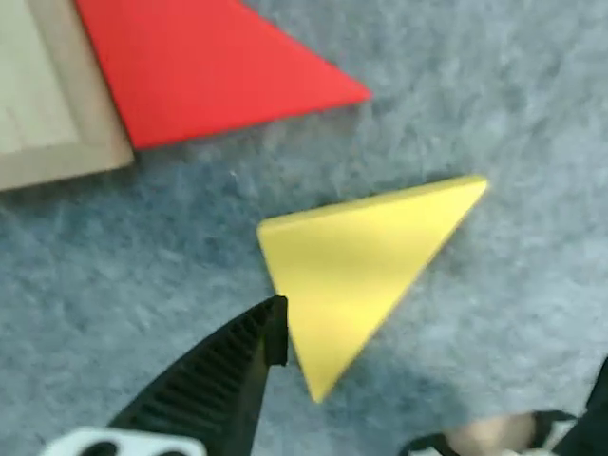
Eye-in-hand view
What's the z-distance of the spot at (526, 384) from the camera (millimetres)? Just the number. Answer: 152
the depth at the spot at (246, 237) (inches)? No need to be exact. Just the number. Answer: 5
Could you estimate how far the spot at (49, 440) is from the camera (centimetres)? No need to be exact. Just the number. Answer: 18
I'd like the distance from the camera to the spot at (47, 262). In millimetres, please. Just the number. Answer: 147
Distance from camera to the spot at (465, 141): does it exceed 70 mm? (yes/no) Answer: Yes
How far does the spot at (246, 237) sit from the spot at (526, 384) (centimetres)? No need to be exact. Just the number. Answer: 11
